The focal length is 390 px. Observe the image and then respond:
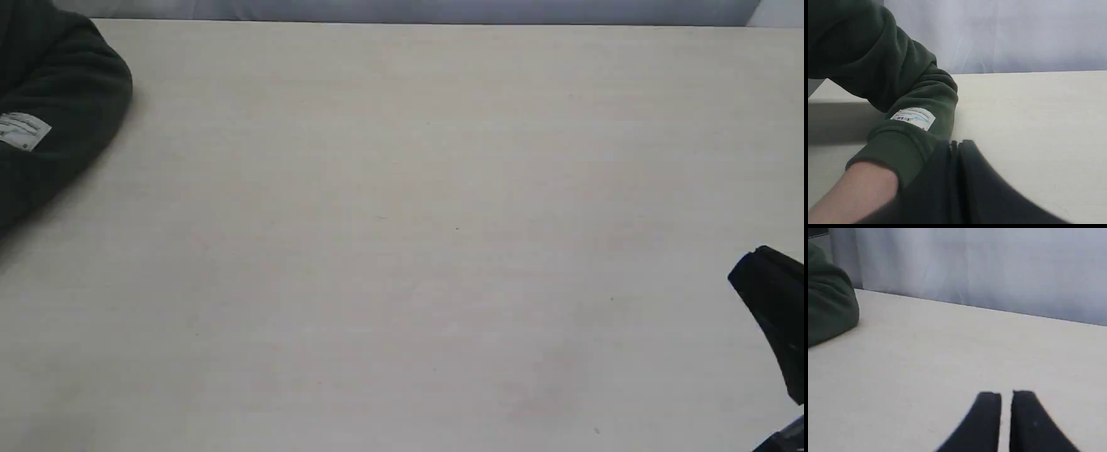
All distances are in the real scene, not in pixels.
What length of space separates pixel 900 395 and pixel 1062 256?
0.394 m

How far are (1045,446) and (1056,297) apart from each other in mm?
695

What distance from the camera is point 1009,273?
779mm

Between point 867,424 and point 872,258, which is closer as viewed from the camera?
point 867,424

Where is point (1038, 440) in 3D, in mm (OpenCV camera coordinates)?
(18, 22, 85)

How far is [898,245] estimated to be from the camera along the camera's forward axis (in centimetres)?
89.6

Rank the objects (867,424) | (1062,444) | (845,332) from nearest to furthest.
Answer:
(1062,444)
(867,424)
(845,332)

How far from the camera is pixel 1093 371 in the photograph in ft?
1.795

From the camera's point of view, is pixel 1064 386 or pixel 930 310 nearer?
pixel 1064 386

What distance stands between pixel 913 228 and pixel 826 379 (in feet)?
1.354

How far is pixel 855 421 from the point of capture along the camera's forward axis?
0.486m

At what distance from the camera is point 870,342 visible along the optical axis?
0.691 meters

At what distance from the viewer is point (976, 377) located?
1.819 feet

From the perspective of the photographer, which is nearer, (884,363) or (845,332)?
(884,363)

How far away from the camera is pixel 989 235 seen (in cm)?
76.7

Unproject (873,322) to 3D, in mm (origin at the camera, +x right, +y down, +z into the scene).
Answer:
(-161, -34, 775)

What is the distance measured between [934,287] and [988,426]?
2.673ft

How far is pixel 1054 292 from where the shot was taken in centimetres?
74.3

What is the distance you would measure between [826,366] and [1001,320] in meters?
0.316

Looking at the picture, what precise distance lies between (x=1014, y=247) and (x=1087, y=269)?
14.7 centimetres

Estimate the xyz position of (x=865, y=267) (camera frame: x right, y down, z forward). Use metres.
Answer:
(-0.220, -0.176, 0.976)

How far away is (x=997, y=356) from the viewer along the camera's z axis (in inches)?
24.03

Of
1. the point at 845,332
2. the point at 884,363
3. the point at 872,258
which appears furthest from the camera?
the point at 872,258
